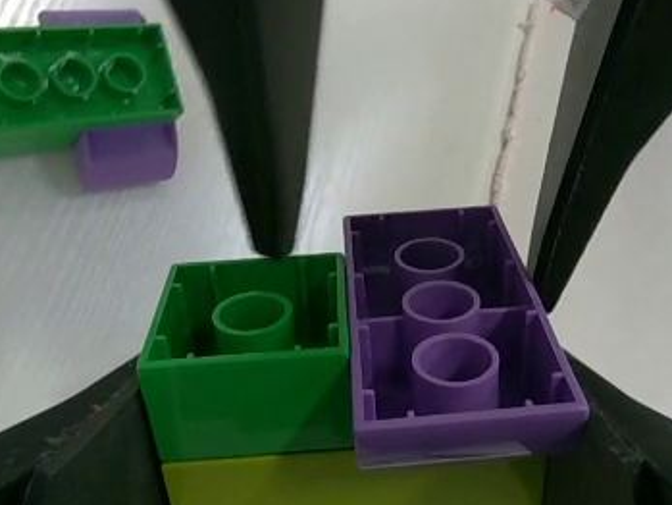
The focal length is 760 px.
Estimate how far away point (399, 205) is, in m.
0.336
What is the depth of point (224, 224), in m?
0.288
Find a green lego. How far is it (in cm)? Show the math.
Pixel: (33, 87)
Edge pixels: (58, 28), (71, 145)
Apparent span = √((71 - 58)² + (145 - 28)²) = 118 px
Physical span ≈ 3.6 cm
Distance from the camera = focal length × physical span / apparent span = 760 × 3.6 / 118 = 23.2 cm
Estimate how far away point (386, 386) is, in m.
0.124
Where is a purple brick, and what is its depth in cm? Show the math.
Pixel: (461, 371)
Edge pixels: (353, 342), (551, 328)
Apparent span = √((551 - 353)² + (342 - 328)²) = 198 px
Physical span ≈ 3.1 cm
Distance from the camera = focal length × physical span / apparent span = 760 × 3.1 / 198 = 11.9 cm
